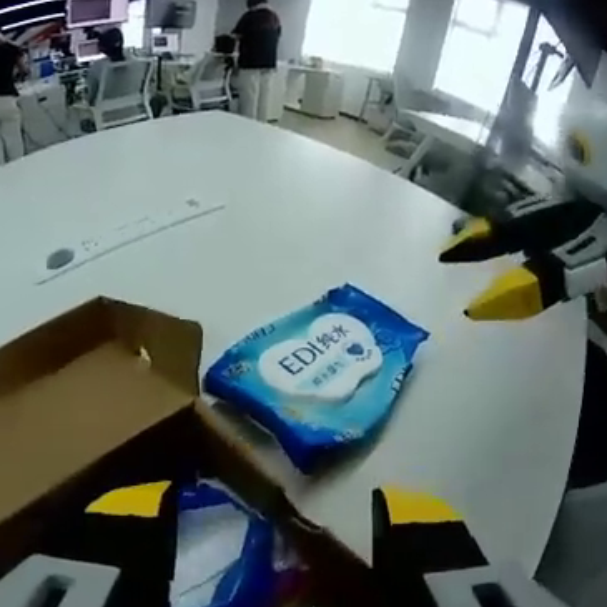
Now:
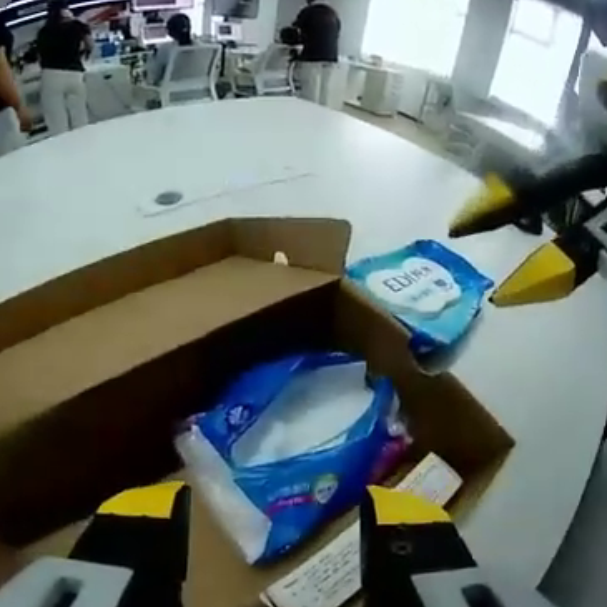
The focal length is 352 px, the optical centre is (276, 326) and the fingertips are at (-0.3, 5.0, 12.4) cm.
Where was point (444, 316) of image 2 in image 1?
[358, 398]
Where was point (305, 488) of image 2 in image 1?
out of view
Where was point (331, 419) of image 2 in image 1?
[207, 560]
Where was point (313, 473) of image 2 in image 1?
out of view
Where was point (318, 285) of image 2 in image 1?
[169, 414]
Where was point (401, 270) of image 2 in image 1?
[306, 338]
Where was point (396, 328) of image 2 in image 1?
[262, 469]
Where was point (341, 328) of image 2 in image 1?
[210, 452]
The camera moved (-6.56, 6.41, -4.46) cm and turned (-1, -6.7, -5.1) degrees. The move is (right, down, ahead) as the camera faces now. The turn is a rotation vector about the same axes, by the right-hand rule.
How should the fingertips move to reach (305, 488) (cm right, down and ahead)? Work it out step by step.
In image 1: out of view, so can't triangulate
Estimated depth ≈ 16.7 cm
Right of the camera ≈ 1.5 cm
Down from the camera ≈ 8.3 cm
From the fingertips = (right, down, depth) - fingertips = (1.5, 8.3, 16.7) - (-0.3, 5.0, 12.4) = (1.8, 3.3, 4.3) cm
Between the fingers? no
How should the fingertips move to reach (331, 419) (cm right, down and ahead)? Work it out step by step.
In image 1: (207, 560)
Lens distortion: too large to triangulate
Estimated depth ≈ 19.9 cm
Right of the camera ≈ 3.2 cm
Down from the camera ≈ 5.5 cm
From the fingertips = (right, down, depth) - fingertips = (3.2, 5.5, 19.9) - (-0.3, 5.0, 12.4) = (3.5, 0.5, 7.5) cm
Between the fingers? no
